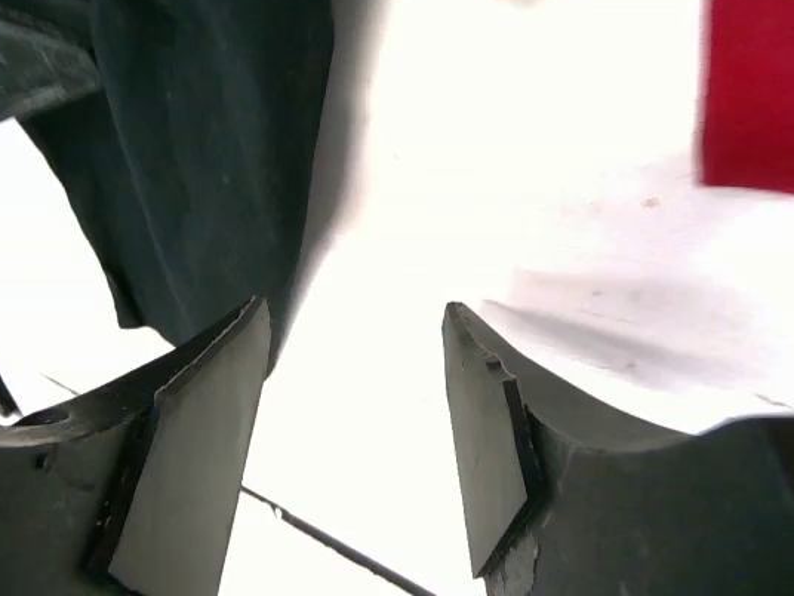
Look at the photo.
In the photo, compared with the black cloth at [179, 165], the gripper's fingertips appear lower.
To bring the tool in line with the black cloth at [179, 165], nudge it left.
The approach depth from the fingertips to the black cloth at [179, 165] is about 0.049 meters.
